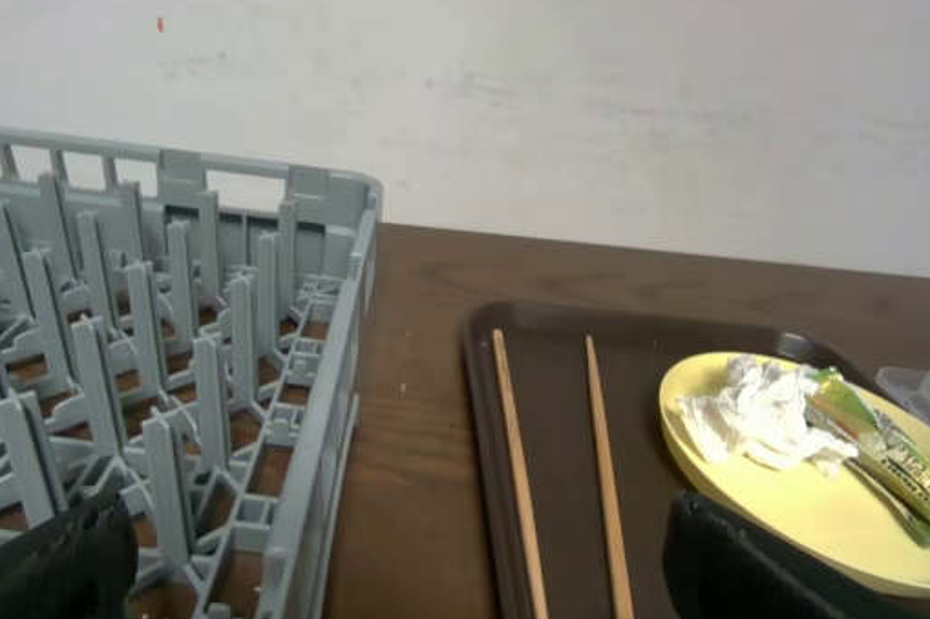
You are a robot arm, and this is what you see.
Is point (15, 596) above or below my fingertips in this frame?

below

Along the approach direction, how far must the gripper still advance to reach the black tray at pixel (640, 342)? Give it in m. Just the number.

0.339

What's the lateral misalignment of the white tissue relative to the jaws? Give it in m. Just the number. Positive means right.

0.202

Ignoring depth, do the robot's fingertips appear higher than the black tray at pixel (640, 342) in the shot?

no

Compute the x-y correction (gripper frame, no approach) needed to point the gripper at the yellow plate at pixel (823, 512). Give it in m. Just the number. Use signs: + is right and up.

0.240, -0.169

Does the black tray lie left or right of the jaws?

right

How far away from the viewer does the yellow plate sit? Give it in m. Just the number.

0.328

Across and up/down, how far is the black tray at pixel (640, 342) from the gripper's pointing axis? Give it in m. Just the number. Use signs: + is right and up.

0.192, -0.148

